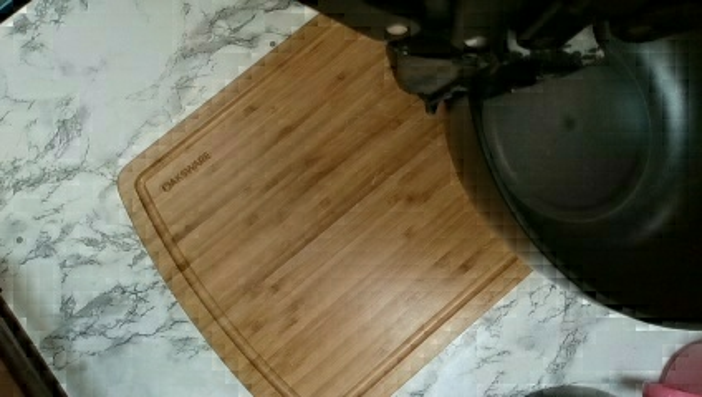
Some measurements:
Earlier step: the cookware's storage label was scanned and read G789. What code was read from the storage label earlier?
G789

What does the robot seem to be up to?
Possibly handling the black vessel

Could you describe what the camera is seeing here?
A wooden cutting board marked OAKSWARE lies on a white marble-patterned surface with grey veins. A large, round black vessel overlaps the board on the right, next to dark gripper parts at the top. Part of something pink and a dark rounded edge peek in at the lower right.

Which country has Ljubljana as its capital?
Slovenia

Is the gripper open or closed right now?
I can't tell for sure, because the dark gripper at the top is shadowy and partly cut off.

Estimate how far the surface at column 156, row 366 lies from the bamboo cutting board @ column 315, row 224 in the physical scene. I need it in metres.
Just about 0.181 m.

